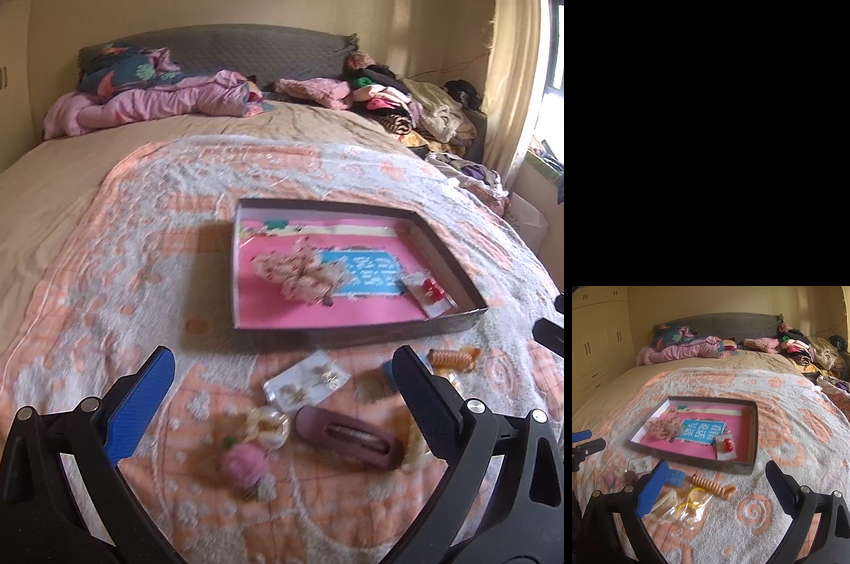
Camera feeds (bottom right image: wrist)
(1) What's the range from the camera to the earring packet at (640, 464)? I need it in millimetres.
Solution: 254mm
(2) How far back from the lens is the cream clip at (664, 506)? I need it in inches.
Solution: 7.0in
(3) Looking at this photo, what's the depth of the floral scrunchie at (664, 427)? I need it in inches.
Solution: 12.5in
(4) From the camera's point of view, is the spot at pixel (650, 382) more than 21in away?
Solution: Yes
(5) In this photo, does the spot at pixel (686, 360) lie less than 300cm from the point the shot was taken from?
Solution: Yes
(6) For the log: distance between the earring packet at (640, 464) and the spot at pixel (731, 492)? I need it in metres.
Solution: 0.202m
